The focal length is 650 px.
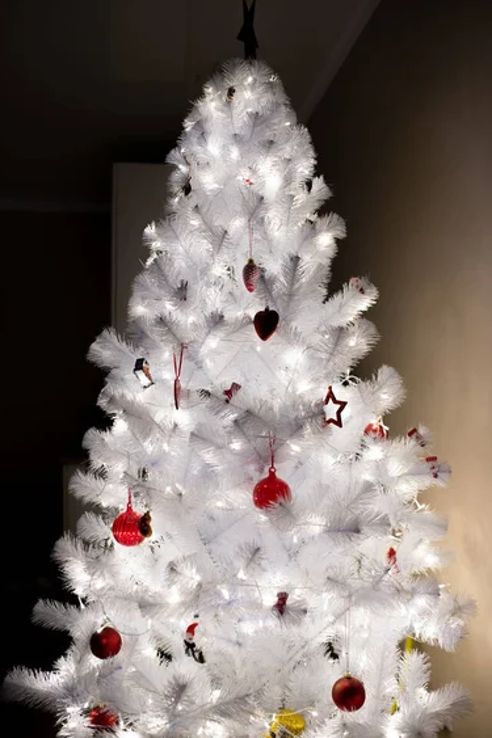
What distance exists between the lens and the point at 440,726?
4.35 feet

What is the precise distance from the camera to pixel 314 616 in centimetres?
142

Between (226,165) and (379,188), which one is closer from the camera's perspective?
(226,165)

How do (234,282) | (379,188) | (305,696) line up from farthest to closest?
1. (379,188)
2. (234,282)
3. (305,696)

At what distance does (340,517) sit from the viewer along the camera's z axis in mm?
1294

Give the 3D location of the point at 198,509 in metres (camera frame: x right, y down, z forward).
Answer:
(-0.10, 0.31, 1.42)

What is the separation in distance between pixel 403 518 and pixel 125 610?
0.64 m

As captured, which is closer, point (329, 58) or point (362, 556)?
point (362, 556)

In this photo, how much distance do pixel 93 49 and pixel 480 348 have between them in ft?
6.55

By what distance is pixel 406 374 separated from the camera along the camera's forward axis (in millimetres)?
2037

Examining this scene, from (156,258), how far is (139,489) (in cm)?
55

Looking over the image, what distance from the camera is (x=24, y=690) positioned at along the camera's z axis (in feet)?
4.92

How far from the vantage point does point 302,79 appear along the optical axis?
9.66 ft

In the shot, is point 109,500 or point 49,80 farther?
point 49,80

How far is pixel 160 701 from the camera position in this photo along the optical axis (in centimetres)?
126

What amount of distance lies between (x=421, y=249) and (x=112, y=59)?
162 centimetres

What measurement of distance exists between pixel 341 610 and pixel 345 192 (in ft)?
6.03

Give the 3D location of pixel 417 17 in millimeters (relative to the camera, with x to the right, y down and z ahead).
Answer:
(520, -1063, 1977)

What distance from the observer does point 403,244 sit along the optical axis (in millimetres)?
2069

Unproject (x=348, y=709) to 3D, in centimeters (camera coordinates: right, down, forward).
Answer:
(20, 68, 128)

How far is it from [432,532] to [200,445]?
0.57 m

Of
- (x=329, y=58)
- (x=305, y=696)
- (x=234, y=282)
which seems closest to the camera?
(x=305, y=696)

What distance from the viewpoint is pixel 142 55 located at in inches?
105
